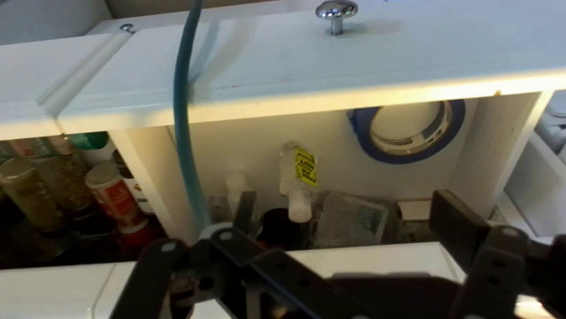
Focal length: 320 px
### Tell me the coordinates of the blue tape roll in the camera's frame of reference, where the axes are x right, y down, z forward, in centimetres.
(7.6, -4.6, 32.1)

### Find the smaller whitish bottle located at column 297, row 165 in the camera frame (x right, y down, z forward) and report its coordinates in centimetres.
(1.3, 0.4, 35.0)

